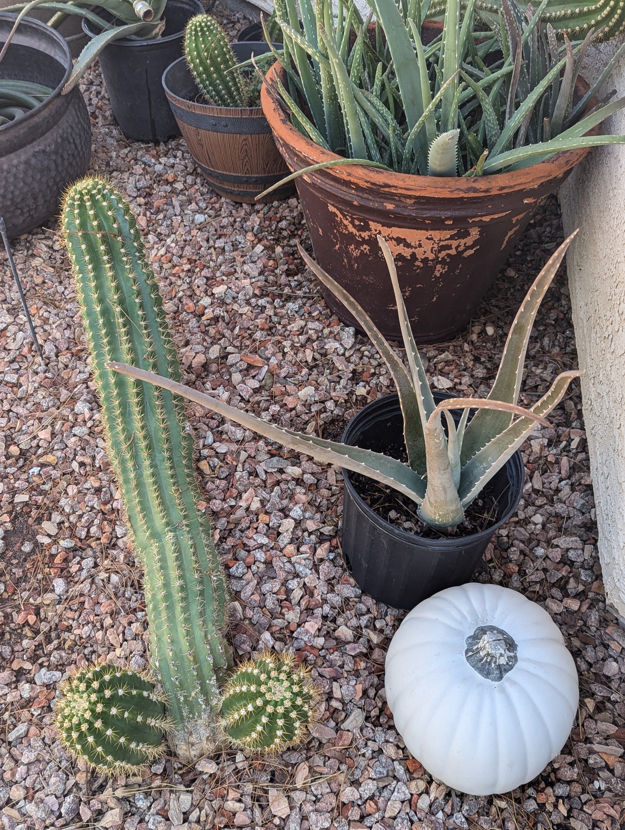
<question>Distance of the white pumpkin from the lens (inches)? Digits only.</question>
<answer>35</answer>
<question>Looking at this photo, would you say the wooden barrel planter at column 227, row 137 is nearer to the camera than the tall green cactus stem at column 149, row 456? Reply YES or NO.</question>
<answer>NO</answer>
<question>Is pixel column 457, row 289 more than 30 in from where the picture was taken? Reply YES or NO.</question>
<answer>YES</answer>
